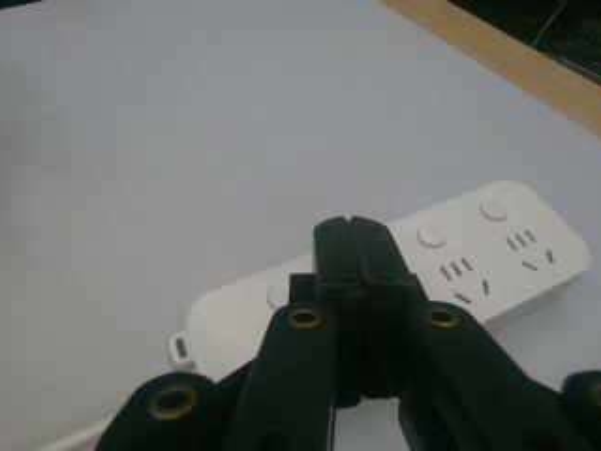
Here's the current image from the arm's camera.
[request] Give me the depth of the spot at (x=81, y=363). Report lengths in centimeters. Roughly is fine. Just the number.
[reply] 21
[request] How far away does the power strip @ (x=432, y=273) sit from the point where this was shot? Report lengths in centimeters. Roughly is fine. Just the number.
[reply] 20
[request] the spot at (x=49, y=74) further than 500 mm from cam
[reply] no
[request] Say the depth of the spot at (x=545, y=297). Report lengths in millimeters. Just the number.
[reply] 210
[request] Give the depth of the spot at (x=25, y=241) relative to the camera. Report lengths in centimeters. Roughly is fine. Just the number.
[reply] 25
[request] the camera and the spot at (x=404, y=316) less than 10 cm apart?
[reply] yes
